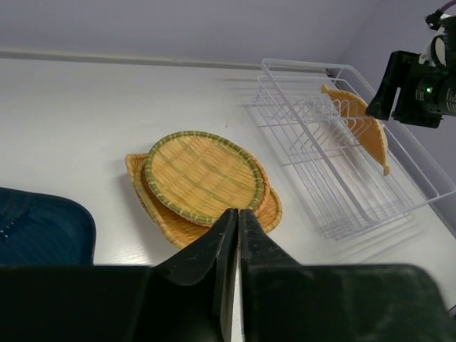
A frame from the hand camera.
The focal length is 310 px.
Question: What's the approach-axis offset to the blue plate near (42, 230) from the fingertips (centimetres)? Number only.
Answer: 10.7

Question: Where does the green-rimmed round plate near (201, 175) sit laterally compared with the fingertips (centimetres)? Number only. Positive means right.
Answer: -6.7

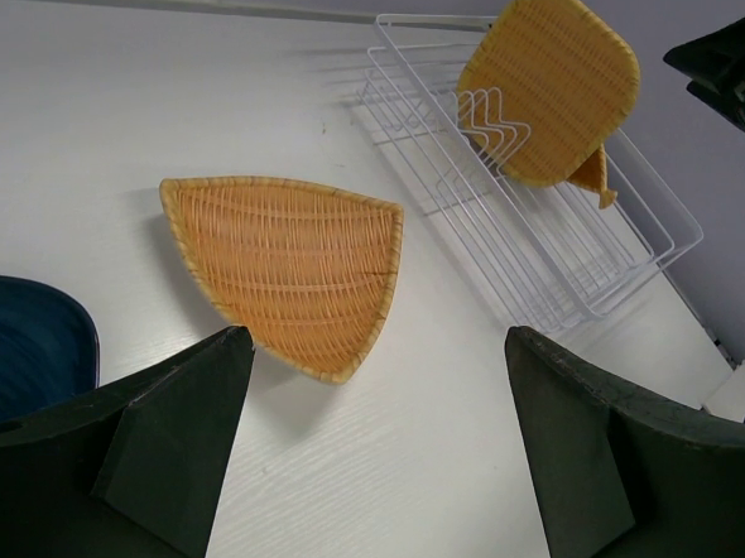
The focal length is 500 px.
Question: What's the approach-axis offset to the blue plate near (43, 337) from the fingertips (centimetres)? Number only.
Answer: 9.4

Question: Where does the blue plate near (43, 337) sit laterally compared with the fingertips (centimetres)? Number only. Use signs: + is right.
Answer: -22.7

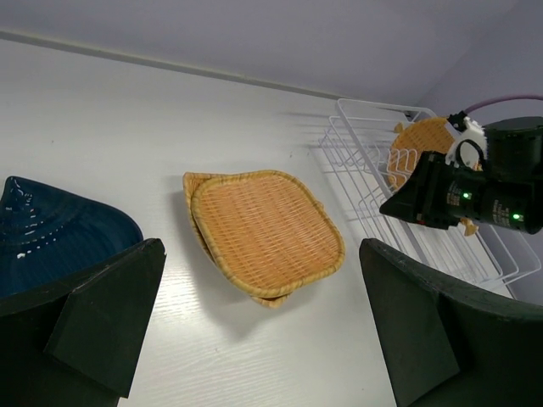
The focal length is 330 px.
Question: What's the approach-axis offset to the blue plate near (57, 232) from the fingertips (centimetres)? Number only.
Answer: 13.1

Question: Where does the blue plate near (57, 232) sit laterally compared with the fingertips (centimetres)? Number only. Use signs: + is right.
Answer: -23.8

